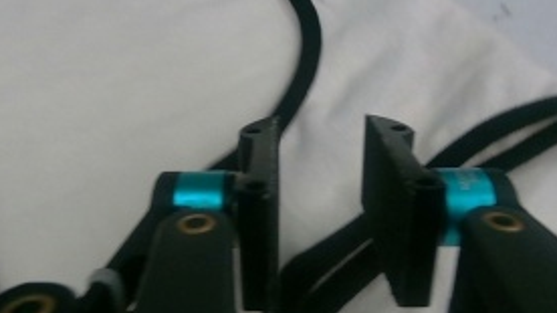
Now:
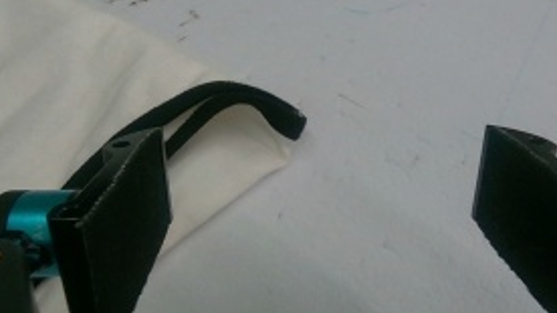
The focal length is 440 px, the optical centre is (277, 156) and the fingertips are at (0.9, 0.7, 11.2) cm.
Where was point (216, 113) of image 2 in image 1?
out of view
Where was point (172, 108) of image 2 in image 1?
[534, 112]
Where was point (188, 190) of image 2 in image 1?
[543, 201]
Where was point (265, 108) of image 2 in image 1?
out of view
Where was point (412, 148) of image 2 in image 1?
out of view
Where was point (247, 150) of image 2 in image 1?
out of view
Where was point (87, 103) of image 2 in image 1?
[428, 82]
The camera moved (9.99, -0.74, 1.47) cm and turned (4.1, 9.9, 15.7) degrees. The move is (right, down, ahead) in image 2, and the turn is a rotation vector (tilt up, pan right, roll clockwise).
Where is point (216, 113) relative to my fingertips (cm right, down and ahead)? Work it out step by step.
In image 1: out of view, so can't triangulate
Estimated depth ≈ 16.3 cm
Right of the camera = (x − centre x) × depth / focal length = (216 − 277) × 16.3 / 440 = -2.3 cm
Down from the camera = (y − centre y) × depth / focal length = (113 − 156) × 16.3 / 440 = -1.6 cm
Offset = (right, down, depth) − fingertips = (-2.3, -1.6, 16.3) − (0.9, 0.7, 11.2) = (-3.2, -2.3, 5.1) cm
Between the fingers? no
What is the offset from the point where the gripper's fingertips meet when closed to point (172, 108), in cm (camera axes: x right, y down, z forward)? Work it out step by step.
In image 1: (534, 112)
Lens distortion: small
With the camera's turn undone = (534, 112) rotated by (-4.1, -9.9, -15.7) degrees = (425, 93)
Shift in x = 425 − 172 = 253 px
Pixels from centre = 425 − 277 = 148 px
Depth = (focal length × move right − pixels from centre × move ahead) / shift = (440 × 9.99 − 148 × 1.47) / 253 = (4395.6 − 217.56) / 253 = 4178.04 / 253 = 16.5 cm
Right of the camera = (x − centre x) × depth / focal length = (172 − 277) × 16.5 / 440 = -3.9 cm
Down from the camera = (y − centre y) × depth / focal length = (108 − 156) × 16.5 / 440 = -1.8 cm
Offset = (right, down, depth) − fingertips = (-3.9, -1.8, 16.5) − (0.9, 0.7, 11.2) = (-4.8, -2.5, 5.3) cm
Between the fingers? no
